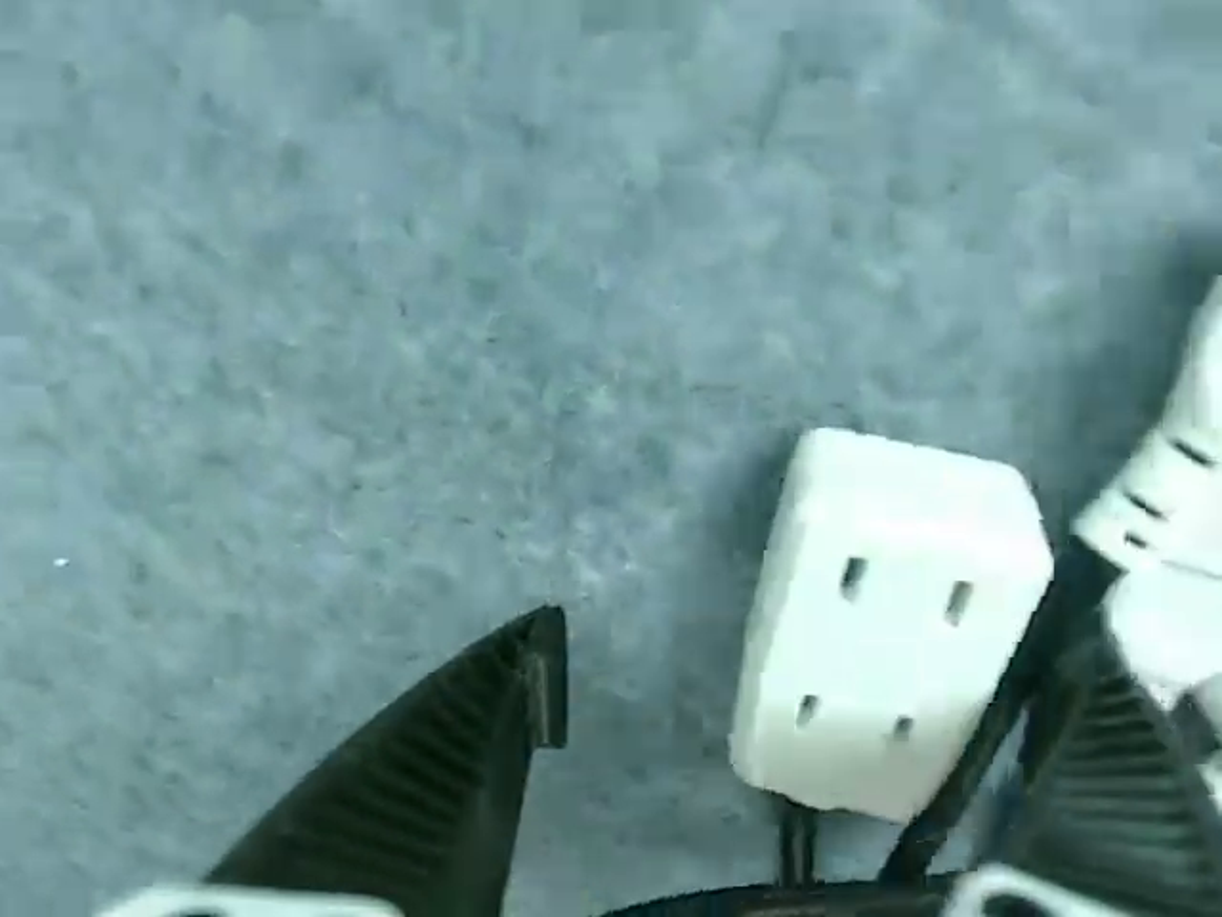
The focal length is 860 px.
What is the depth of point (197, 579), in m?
0.14
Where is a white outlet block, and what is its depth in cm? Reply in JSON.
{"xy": [888, 619], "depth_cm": 9.9}
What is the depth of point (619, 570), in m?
0.12
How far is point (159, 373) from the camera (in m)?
0.13
